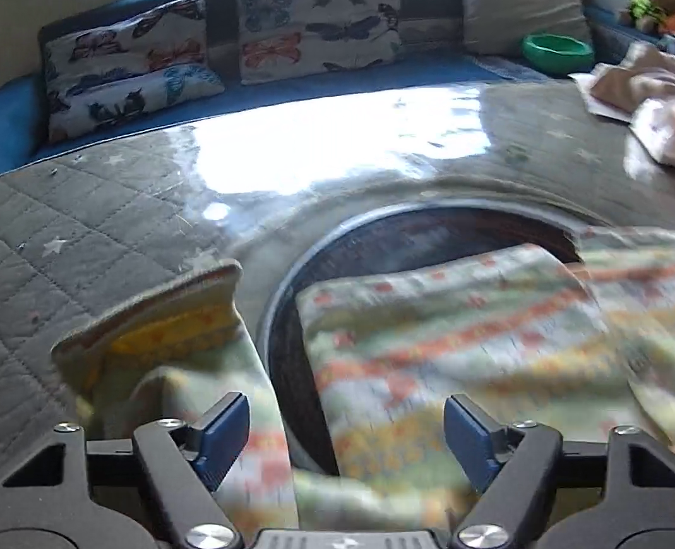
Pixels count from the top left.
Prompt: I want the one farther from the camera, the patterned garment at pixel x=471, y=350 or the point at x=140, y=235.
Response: the point at x=140, y=235

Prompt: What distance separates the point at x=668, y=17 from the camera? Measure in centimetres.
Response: 137.5cm

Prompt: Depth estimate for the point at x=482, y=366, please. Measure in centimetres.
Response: 21.7cm

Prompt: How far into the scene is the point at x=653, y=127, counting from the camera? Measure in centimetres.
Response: 36.8cm

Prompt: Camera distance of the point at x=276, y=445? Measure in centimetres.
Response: 18.2cm

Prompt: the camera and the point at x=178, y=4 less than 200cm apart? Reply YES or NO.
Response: YES

